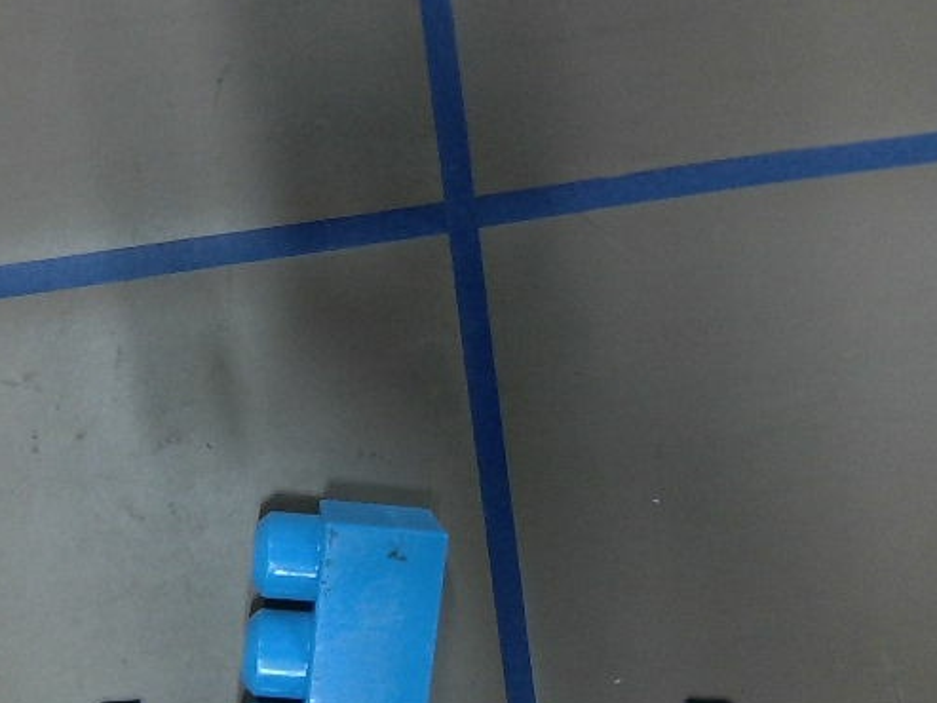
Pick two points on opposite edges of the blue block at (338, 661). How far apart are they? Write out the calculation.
True size ≈ 5.6 cm
Edges: (246, 652), (430, 671)
Size in pixels = √((430 − 246)² + (671 − 652)²) = 185 px
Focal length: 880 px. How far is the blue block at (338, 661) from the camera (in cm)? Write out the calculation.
Depth = focal length × true size ÷ size in pixels = 880 × 5.6 ÷ 185 = 26.6 cm
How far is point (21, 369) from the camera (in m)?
0.277
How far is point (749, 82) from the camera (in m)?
0.287
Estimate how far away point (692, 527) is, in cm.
30.5
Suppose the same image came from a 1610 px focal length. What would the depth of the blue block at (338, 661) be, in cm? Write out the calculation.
Depth = focal length × true size ÷ size in pixels = 1610 × 5.6 ÷ 185 = 48.7 cm
